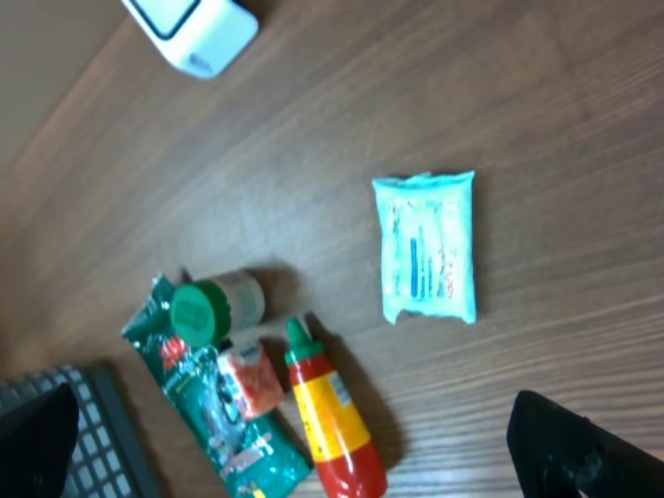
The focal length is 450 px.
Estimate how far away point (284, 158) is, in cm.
45.9
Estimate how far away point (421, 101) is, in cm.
37.6
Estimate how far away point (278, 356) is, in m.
0.497
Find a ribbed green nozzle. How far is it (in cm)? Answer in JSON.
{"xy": [305, 347], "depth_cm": 43.5}
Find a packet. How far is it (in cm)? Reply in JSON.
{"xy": [425, 202], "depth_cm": 36.0}
